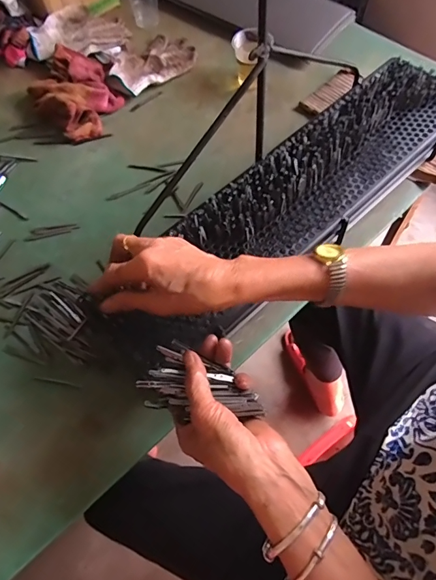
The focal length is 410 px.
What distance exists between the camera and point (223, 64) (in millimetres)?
767

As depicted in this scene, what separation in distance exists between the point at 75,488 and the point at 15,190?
45.8cm

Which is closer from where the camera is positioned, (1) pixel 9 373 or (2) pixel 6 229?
(1) pixel 9 373

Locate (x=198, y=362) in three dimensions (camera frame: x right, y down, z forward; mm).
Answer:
(-17, 65, 368)

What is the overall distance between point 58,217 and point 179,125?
0.860 ft

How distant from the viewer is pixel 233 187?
20.80 inches

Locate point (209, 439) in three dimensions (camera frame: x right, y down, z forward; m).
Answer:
(-0.007, 0.117, 0.320)

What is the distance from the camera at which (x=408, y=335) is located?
21.84 inches

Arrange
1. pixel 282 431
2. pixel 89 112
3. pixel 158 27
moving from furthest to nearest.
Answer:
pixel 282 431 → pixel 158 27 → pixel 89 112

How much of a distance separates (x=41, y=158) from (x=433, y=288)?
617mm

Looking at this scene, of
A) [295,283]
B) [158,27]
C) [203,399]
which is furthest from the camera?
[158,27]

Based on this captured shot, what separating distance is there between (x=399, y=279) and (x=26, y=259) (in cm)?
48.9

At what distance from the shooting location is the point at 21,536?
42.2cm

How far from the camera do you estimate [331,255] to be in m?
0.385

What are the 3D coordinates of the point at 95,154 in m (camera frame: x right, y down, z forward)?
(-0.203, -0.226, 0.681)

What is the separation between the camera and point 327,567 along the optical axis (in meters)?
0.282

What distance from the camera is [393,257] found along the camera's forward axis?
0.385 metres

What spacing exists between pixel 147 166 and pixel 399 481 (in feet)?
1.803

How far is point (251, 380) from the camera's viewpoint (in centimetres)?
109.7

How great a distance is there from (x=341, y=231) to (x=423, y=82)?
275 millimetres

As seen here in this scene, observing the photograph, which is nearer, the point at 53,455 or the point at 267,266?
the point at 267,266

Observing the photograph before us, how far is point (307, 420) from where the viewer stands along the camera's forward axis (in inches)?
42.02

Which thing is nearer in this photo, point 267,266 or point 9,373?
point 267,266
